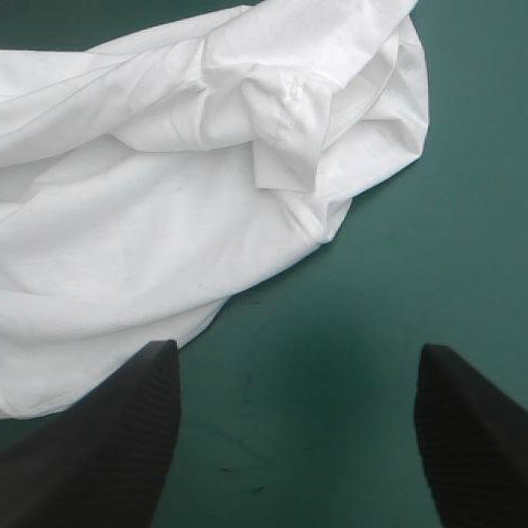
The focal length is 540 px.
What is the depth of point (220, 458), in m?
0.28
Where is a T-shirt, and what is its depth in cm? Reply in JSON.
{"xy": [129, 220], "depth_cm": 29.7}
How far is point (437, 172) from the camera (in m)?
0.30
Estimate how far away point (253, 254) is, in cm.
28.2
